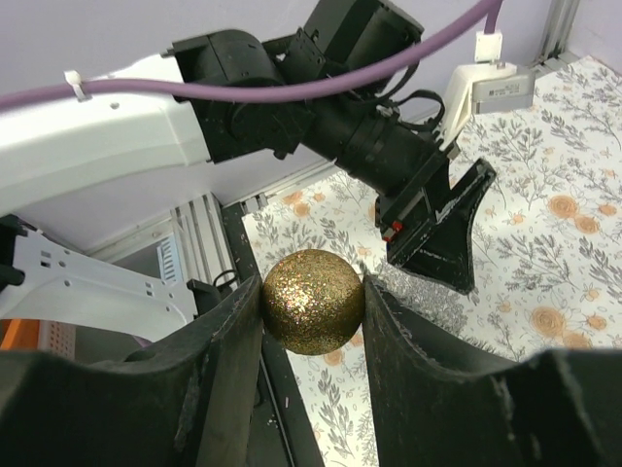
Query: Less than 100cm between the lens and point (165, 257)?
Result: yes
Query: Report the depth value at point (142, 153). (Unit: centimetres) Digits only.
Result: 24.1
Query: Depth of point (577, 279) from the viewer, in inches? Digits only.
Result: 19.8
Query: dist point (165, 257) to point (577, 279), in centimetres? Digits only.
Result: 65.0
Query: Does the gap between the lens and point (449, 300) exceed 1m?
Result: no
